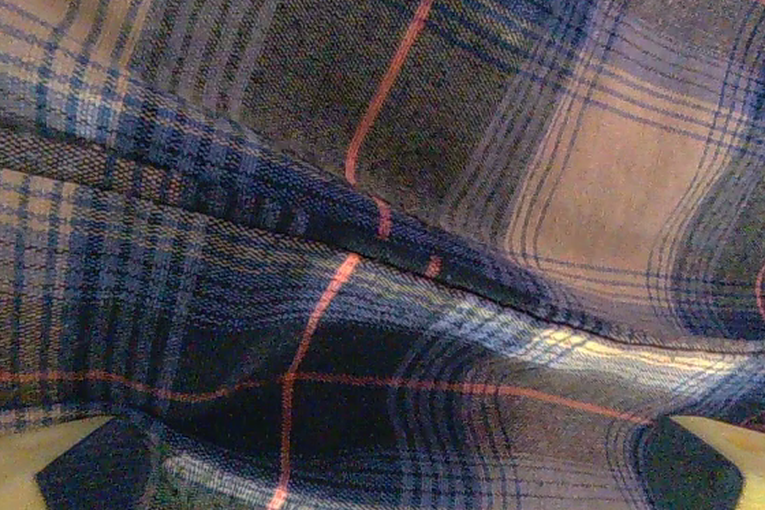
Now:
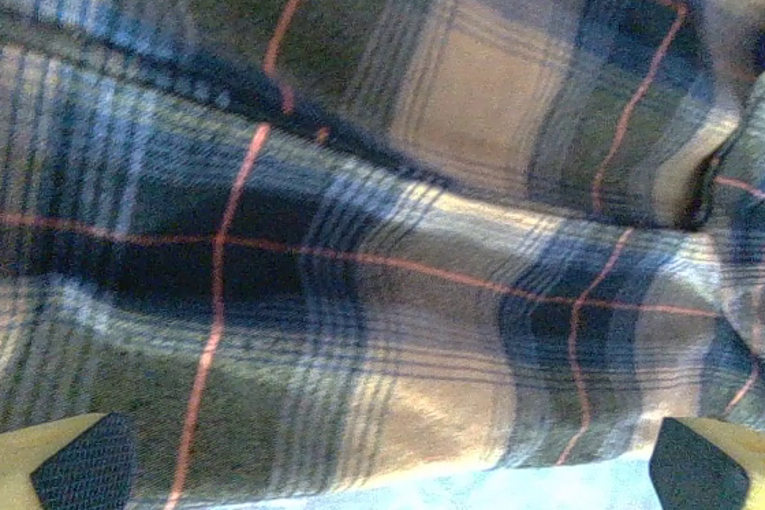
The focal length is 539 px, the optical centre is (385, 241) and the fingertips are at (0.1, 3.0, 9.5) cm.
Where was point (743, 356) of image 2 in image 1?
out of view
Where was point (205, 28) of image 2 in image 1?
[265, 135]
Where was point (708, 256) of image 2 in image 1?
out of view
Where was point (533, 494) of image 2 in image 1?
out of view
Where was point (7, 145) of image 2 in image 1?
[15, 295]
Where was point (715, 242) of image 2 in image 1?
out of view
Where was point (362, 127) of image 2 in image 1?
[469, 244]
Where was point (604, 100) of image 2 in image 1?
out of view
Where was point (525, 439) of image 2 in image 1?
out of view
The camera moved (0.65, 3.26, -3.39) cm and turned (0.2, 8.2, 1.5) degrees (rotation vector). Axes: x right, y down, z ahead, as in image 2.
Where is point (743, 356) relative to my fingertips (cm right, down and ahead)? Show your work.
Same point in image 1: out of view, so can't triangulate
Estimated depth ≈ 26.8 cm
Right of the camera ≈ 18.1 cm
Down from the camera ≈ 5.8 cm
From the fingertips = (right, down, depth) − fingertips = (18.1, 5.8, 26.8) − (0.1, 3.0, 9.5) = (18.0, 2.8, 17.3) cm
Between the fingers? no
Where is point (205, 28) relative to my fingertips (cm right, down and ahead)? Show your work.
Same point in image 1: (265, 135)
Lens distortion: small
With the camera's turn undone = (265, 135) rotated by (-0.2, -8.2, -1.5) degrees = (178, 137)
Disparity in y = 137 − 28 = 109 px
Pixels from centre = 137 − 241 = -104 px
Depth = (focal length × move down − pixels from centre × move ahead) / disparity = (539 × 3.26 − (-104) × (-3.39)) / 109 = (1757.14 − 352.56) / 109 = 1404.58 / 109 = 12.9 cm
Right of the camera = (x − centre x) × depth / focal length = (205 − 385) × 12.9 / 539 = -4.3 cm
Down from the camera = (y − centre y) × depth / focal length = (28 − 241) × 12.9 / 539 = -5.1 cm
From the fingertips = (right, down, depth) − fingertips = (-4.3, -5.1, 12.9) − (0.1, 3.0, 9.5) = (-4.4, -8.1, 3.4) cm
Between the fingers? no
